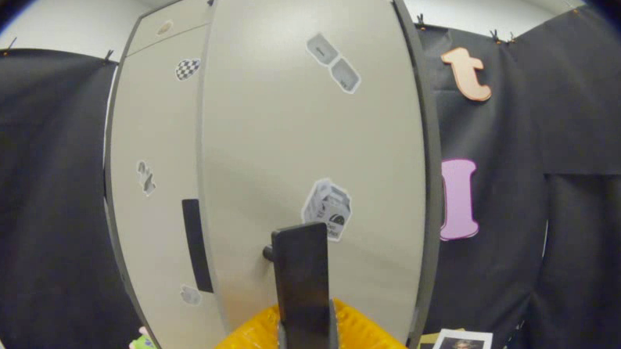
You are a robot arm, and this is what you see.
Is the point at (356,167) farther from the camera than the point at (467,178)? -> No.
The point at (416,325) from the point at (467,178), distance? -> 66.9 cm.
Which of the point at (198,239) and the point at (322,318) is at the greater distance from the camera? -> The point at (198,239).
Give an estimate of the distance between the point at (403,130) and the point at (322,318). -> 23.9 cm.
What distance is the point at (403,130) from the camera at? -> 27.2 cm.
